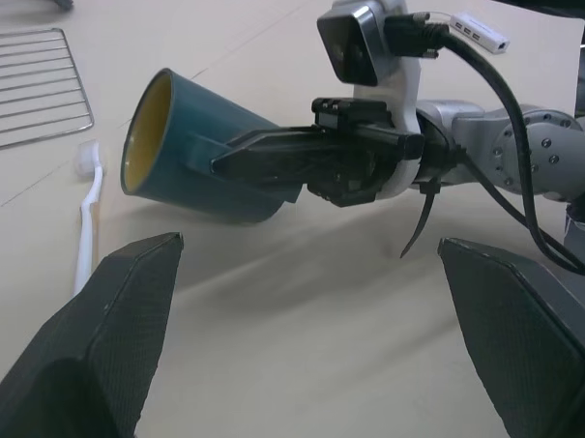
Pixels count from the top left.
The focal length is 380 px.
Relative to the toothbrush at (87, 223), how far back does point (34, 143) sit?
~0.064 meters
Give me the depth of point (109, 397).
~0.061 meters
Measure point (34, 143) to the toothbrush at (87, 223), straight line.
~0.130 meters
